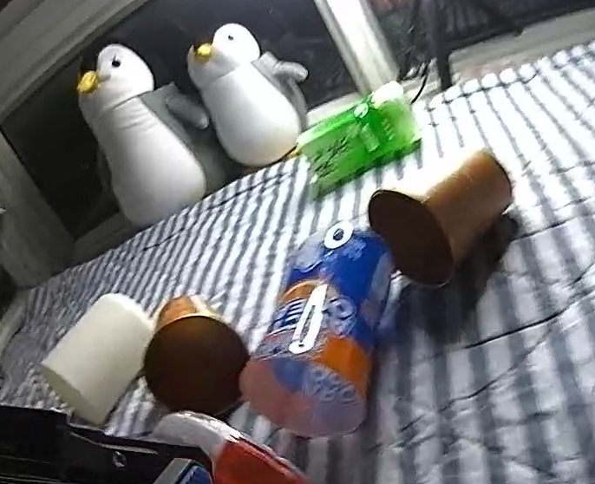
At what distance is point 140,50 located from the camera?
79.1 cm

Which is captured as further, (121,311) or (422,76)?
(422,76)

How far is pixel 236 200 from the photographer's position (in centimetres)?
67.4

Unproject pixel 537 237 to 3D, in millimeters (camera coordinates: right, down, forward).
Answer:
(151, -5, 318)

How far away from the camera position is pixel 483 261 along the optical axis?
327 millimetres

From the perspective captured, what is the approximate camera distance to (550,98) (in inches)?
18.59

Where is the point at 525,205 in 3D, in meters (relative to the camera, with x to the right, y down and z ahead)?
(0.158, -0.028, 0.354)

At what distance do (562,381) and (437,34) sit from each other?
0.48 m

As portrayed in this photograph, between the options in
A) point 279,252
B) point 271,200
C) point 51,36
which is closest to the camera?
point 279,252

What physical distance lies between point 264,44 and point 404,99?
0.33 metres

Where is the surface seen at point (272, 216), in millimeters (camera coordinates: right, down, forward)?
(-27, -27, 572)

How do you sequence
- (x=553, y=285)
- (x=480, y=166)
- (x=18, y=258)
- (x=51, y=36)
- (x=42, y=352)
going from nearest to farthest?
(x=553, y=285), (x=480, y=166), (x=42, y=352), (x=51, y=36), (x=18, y=258)

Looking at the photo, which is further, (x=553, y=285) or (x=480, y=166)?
(x=480, y=166)

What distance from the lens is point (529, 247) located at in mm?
314

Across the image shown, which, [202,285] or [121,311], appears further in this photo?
[202,285]

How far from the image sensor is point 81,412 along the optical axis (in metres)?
0.43

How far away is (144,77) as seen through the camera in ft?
2.36

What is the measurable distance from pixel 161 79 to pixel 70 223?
399mm

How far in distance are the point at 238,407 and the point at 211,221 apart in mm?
345

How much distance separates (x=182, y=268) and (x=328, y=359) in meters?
0.37

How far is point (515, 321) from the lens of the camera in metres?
0.27

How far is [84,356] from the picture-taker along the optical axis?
41.3 cm

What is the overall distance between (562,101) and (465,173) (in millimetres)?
215
